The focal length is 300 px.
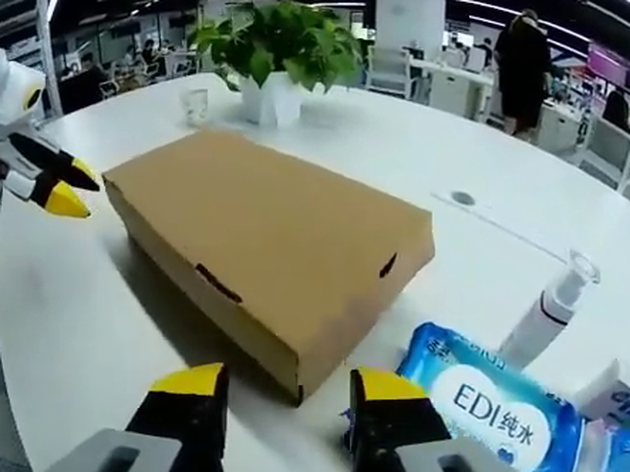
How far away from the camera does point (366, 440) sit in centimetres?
6.7

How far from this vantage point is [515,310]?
260mm

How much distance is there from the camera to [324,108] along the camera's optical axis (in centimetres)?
78.9

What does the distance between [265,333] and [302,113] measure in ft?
2.337

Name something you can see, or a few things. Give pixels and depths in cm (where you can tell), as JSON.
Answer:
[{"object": "white spray bottle", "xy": [546, 309]}, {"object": "closed box", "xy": [268, 246], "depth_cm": 18.2}, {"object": "plant", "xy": [276, 54], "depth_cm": 51.0}]

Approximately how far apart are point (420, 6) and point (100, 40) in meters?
6.243

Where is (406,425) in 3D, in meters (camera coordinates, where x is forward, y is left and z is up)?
(0.072, -0.027, -0.055)

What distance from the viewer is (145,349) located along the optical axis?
212 millimetres

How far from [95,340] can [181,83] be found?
1.458 m

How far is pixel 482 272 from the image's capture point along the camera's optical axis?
11.98 inches

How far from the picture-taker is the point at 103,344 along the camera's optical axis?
205 millimetres

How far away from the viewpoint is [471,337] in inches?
9.33

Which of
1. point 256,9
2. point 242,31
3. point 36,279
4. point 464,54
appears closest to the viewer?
point 36,279

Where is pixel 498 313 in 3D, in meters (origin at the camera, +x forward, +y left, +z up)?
(0.258, -0.188, -0.079)

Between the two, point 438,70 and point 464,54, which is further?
point 464,54

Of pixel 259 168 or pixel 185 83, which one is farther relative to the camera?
pixel 185 83

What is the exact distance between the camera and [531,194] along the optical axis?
468 mm

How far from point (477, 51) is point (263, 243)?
226.20 inches
